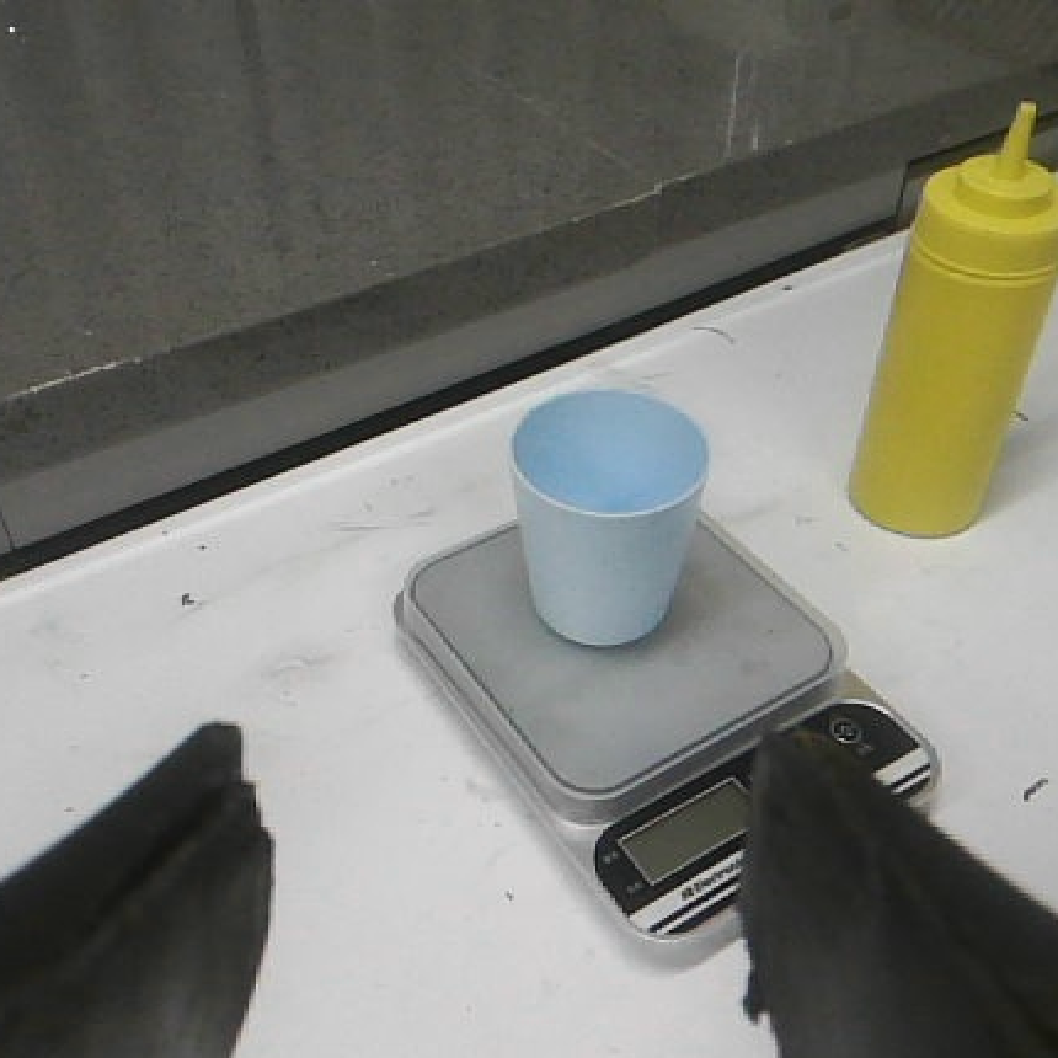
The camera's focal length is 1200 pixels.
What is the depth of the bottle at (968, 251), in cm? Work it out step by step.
Real size ≈ 6.2 cm
Opposite edges: (913, 229), (1054, 287)
Size in the image = √((1054 − 913)² + (287 − 229)²) = 152 px
Depth = focal length × real size ÷ size in the image = 1200 × 6.2 ÷ 152 = 48.9 cm
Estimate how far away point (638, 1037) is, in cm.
40.4
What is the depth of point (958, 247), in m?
0.488
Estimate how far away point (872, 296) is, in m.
0.751
